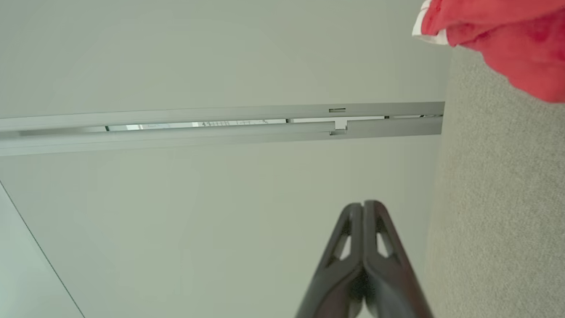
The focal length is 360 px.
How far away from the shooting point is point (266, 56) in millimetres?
710

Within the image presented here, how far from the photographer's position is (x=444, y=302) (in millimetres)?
363

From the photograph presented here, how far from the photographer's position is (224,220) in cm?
86.8

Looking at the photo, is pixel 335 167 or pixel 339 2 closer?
pixel 339 2

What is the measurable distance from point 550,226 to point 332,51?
22.56 inches

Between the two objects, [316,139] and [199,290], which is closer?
[316,139]

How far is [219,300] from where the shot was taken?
3.221ft

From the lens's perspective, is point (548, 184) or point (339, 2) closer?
point (548, 184)

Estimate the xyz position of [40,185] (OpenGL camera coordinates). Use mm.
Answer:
(-513, -60, -863)

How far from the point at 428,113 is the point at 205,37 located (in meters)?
0.460

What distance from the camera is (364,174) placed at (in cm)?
79.4

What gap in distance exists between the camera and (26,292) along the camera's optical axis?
1007 millimetres

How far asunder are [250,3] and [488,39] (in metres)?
0.611

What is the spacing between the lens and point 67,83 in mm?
767

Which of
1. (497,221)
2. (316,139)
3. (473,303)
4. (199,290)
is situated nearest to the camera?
(497,221)

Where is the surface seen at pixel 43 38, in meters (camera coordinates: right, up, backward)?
(-0.422, 0.214, -0.733)

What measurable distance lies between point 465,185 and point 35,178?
878mm

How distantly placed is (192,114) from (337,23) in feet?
1.106

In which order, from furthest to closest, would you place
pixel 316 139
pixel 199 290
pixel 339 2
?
1. pixel 199 290
2. pixel 316 139
3. pixel 339 2

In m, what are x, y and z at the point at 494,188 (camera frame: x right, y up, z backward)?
(0.159, -0.022, -0.245)

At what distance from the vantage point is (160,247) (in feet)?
2.996

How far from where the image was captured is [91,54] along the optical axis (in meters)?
0.739

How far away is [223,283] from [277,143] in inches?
16.64
